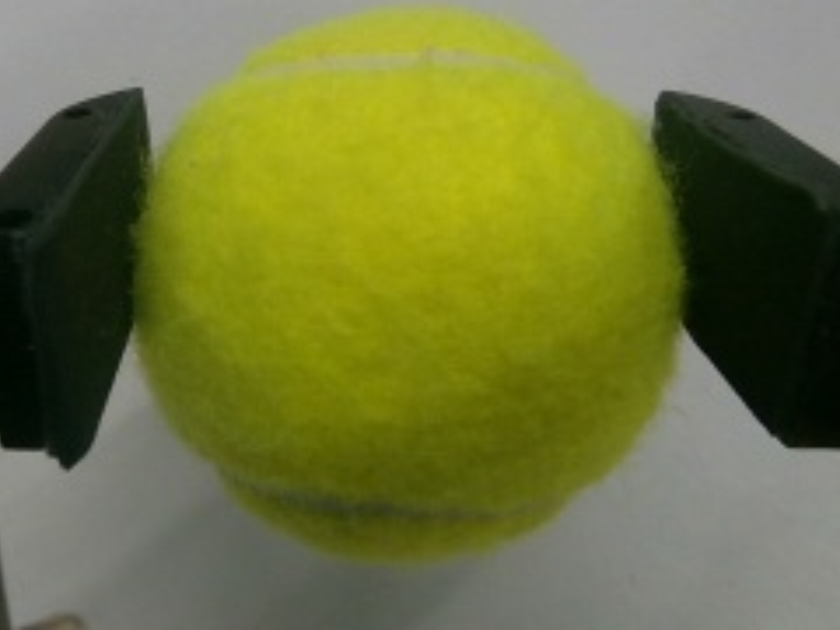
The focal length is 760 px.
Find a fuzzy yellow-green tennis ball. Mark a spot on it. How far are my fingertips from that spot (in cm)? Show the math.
Where the fingertips would meet: at (383, 177), depth ~ 10.8 cm
Fuzzy yellow-green tennis ball: at (407, 285), depth ~ 8.2 cm
Forward = object depth - fingertip depth = 8.2 - 10.8 = -2.6 cm
Right of the fingertips ~ 0.2 cm
Down from the fingertips ~ 1.3 cm
Total distance = sqrt(forward**2 + right**2 + down**2) = sqrt((-2.6)**2 + 0.2**2 + 1.3**2) = 2.9 cm
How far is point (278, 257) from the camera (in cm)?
8.6
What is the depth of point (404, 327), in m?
0.08
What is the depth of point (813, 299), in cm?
7.9
